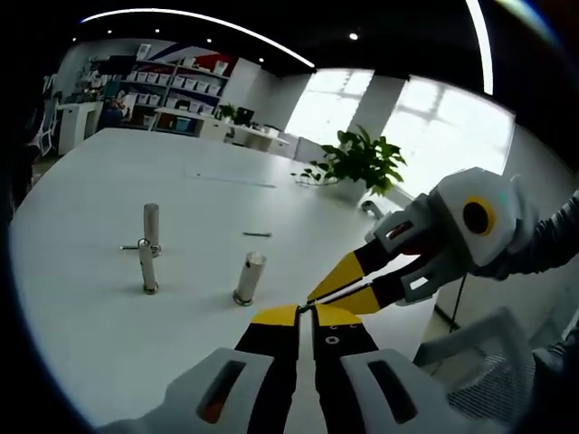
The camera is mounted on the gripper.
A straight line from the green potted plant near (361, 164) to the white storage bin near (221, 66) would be 488.9 centimeters long.
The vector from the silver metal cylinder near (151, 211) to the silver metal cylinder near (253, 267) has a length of 13.0 centimeters.
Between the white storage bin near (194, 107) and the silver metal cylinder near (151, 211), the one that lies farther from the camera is the white storage bin.
